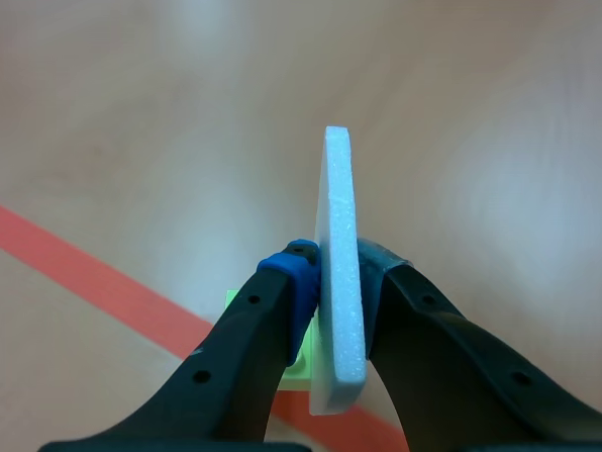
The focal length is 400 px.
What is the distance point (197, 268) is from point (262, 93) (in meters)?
0.142

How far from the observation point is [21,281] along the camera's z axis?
202mm

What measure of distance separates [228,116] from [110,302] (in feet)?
0.468

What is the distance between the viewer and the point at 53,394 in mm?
169

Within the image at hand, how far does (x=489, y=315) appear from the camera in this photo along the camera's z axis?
18.4 cm

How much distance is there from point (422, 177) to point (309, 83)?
112 mm

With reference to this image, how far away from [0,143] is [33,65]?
0.288 ft

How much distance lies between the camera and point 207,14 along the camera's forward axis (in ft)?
1.143

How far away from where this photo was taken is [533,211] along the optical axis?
0.715ft

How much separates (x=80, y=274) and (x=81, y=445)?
0.589ft

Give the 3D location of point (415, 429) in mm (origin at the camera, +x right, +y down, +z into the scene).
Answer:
(26, 46, 88)

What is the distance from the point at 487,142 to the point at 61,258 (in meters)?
0.257

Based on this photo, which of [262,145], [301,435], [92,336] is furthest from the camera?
[262,145]

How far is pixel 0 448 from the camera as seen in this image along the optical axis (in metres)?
0.157

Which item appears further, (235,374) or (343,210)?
(343,210)

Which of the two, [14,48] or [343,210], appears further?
[14,48]

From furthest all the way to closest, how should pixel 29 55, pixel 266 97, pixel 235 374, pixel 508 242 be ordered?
1. pixel 29 55
2. pixel 266 97
3. pixel 508 242
4. pixel 235 374

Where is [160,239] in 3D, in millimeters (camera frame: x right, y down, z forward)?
(-76, 7, 215)

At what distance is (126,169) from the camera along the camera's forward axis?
9.66 inches

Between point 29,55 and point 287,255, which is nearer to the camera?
point 287,255

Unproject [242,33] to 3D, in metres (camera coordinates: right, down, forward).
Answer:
(-0.048, -0.157, 0.329)

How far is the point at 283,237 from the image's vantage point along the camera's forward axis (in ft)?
0.699

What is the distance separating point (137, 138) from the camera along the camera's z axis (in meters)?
0.261
